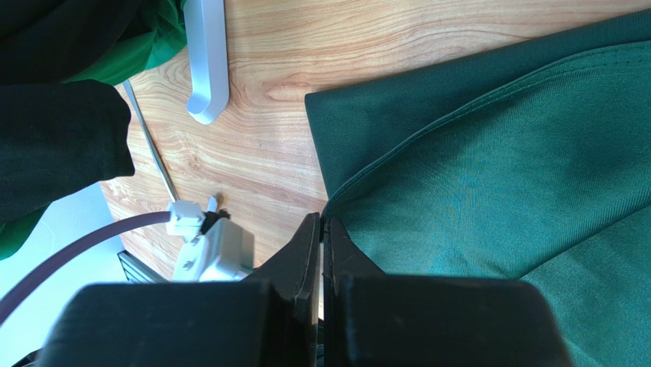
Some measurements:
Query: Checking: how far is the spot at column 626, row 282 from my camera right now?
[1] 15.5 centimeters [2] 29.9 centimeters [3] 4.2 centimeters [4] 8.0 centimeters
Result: 1
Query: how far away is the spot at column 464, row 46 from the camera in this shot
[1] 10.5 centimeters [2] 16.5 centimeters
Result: 2
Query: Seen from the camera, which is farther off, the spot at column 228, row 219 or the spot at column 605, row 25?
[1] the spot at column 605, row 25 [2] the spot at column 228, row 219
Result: 2
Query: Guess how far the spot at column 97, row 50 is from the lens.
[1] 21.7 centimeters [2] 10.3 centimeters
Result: 1
